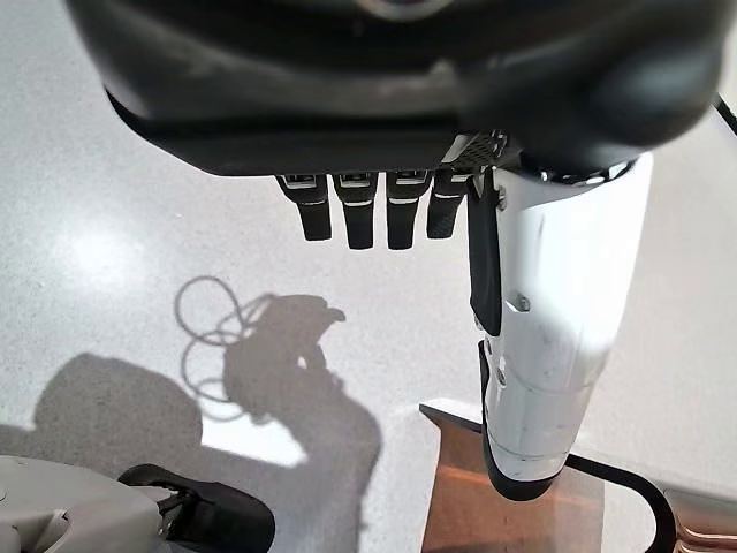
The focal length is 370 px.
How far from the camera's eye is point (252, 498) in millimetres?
427

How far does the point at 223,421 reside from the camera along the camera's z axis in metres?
0.46

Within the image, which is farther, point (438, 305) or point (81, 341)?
point (438, 305)

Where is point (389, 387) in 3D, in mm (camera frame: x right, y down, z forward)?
(15, 175, 549)

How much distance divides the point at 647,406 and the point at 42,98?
3.691 feet

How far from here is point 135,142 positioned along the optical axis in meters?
0.57

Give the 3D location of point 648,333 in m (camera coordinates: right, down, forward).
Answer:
(0.559, 0.135, 0.774)

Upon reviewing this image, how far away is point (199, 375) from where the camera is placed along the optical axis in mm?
471

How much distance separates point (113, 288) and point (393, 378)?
0.39 meters

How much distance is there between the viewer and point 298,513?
0.45 m

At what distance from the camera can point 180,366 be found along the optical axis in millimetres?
467

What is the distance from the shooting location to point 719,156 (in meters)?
1.23

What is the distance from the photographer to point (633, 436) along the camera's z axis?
654mm

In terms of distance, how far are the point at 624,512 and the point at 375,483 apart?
424 mm

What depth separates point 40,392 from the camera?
1.348 feet

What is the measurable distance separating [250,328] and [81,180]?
312mm

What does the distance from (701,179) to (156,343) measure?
1.45 m

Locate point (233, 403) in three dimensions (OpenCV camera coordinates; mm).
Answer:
(-185, 171, 472)

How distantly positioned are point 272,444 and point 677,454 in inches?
28.07
